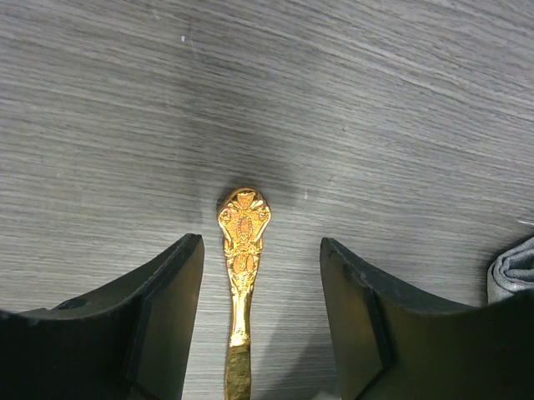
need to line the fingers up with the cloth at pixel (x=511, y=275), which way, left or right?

Right, no doubt.

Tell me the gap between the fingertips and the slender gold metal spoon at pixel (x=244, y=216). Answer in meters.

Looks like 0.017 meters.

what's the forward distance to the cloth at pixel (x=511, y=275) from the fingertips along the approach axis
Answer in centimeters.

1.4 centimeters forward.

